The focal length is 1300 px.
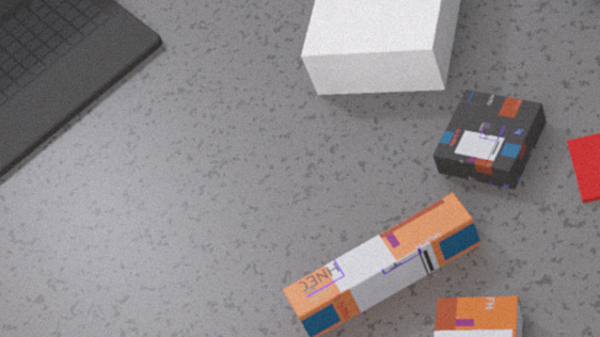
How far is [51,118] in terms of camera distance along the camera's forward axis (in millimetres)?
1432

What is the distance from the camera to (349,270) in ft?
3.793

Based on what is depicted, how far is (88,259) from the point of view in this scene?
1.308m

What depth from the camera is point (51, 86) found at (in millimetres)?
1464

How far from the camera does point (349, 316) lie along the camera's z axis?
117.2 cm

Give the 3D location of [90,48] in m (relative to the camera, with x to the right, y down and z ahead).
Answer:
(-0.240, -0.138, 1.484)

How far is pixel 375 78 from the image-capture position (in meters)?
1.313

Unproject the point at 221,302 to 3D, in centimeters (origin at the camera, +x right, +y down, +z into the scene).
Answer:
(-7.4, 12.7, 122.8)

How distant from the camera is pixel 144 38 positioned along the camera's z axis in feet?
4.813

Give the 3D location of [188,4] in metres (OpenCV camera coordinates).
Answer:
(-0.129, -0.189, 1.499)

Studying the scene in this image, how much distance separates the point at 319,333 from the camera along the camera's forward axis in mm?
1170

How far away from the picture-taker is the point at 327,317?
1.158m
